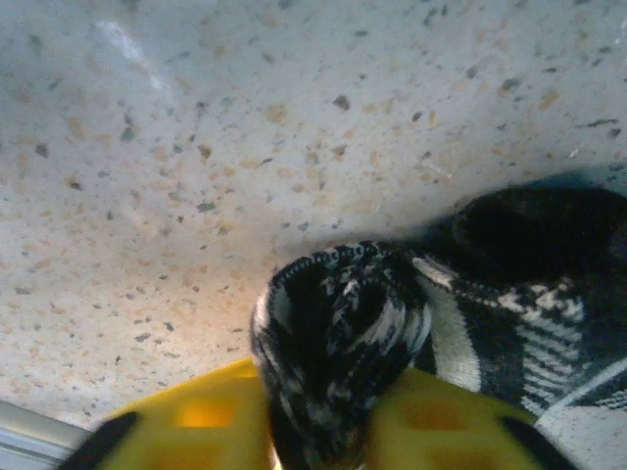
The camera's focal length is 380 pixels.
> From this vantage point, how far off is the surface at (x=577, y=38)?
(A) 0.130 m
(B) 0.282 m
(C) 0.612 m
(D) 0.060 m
(D)
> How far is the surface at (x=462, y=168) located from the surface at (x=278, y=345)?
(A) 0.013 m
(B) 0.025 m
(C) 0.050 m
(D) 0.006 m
(C)
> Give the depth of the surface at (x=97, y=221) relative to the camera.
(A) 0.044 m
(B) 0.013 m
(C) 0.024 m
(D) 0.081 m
(D)
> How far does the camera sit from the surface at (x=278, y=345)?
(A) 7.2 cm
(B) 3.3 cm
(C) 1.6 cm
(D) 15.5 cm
(A)
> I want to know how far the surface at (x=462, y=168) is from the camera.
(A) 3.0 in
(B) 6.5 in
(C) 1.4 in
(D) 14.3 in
(A)
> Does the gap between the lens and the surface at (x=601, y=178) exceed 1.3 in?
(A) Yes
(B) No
(A)
